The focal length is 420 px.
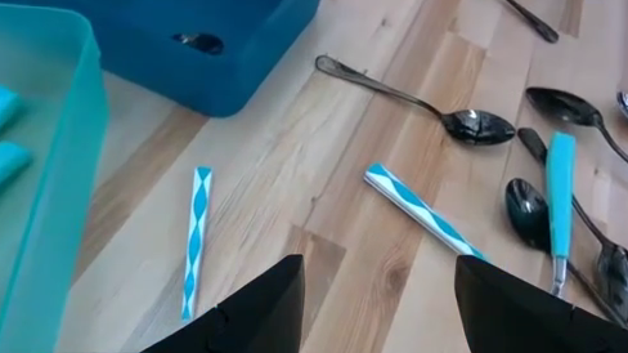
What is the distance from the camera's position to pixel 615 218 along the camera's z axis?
312mm

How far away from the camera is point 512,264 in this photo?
0.913ft

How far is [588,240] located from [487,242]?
0.279 ft

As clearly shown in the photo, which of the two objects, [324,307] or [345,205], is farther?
[345,205]

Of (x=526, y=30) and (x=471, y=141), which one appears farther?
(x=526, y=30)

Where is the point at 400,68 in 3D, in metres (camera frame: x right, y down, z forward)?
(0.078, -0.095, 0.371)

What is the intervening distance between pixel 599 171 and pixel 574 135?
39 millimetres

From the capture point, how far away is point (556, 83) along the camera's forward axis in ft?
1.285

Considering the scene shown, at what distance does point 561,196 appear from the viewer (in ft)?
0.970

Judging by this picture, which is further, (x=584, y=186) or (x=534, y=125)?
(x=534, y=125)

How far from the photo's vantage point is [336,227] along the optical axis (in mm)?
278

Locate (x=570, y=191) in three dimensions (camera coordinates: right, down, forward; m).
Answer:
(0.193, 0.011, 0.299)

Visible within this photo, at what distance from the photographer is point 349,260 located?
26.6 centimetres

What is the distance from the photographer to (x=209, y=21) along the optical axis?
1.213 feet

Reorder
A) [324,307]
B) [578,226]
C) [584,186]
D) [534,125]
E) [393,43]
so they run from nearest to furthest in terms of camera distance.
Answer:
1. [324,307]
2. [578,226]
3. [584,186]
4. [534,125]
5. [393,43]

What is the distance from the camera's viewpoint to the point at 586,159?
34.2cm

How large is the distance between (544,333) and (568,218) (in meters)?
0.267

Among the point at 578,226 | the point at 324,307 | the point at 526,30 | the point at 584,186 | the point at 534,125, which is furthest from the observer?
the point at 526,30

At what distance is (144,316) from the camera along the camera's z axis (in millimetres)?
233

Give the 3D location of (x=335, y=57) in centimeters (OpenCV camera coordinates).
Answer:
(1.9, -10.3, 36.8)

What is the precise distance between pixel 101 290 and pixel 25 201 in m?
0.075

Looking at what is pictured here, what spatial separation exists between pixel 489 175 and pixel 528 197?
0.038 meters

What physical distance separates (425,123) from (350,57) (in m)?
0.090
